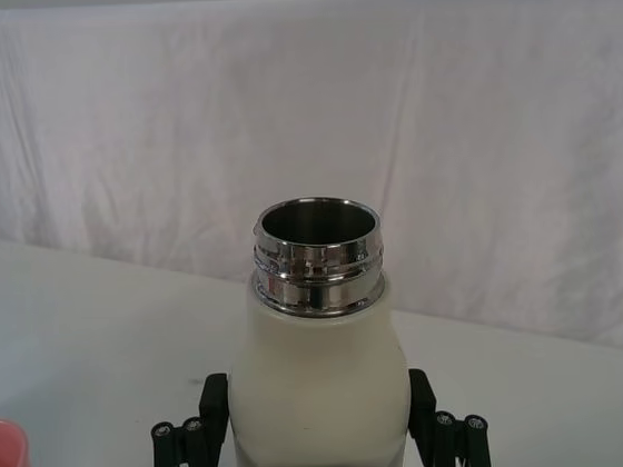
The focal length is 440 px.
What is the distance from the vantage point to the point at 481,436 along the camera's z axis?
0.476ft

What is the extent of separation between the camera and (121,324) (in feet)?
1.48

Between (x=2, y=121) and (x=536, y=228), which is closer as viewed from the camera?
(x=536, y=228)

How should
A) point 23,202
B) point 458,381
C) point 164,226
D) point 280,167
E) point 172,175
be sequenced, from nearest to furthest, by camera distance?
point 458,381 < point 280,167 < point 172,175 < point 164,226 < point 23,202

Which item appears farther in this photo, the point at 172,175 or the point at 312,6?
the point at 172,175

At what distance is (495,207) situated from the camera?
0.47m

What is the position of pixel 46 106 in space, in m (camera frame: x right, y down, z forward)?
(-0.366, -0.176, 0.593)

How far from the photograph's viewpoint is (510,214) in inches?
18.31

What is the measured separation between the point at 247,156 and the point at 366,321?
0.42 metres

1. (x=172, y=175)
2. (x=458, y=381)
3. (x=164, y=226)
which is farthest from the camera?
(x=164, y=226)

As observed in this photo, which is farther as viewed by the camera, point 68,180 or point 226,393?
point 68,180

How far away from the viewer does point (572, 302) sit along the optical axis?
486 millimetres

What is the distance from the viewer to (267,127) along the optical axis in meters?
0.51

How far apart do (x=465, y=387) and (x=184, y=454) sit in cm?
29.2

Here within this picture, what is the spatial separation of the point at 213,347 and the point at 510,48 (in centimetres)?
39.5

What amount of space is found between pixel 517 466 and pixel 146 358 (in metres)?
0.32

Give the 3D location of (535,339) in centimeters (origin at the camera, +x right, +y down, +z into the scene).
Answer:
(21.8, 10.4, 42.9)

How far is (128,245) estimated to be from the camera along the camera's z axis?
0.65 metres

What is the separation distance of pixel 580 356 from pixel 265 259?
15.50 inches

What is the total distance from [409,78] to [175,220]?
358 mm

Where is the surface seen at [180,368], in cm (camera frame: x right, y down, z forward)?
(-12.0, 12.4, 39.4)

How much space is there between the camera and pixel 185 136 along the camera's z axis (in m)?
0.55

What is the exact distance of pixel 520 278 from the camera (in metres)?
0.49
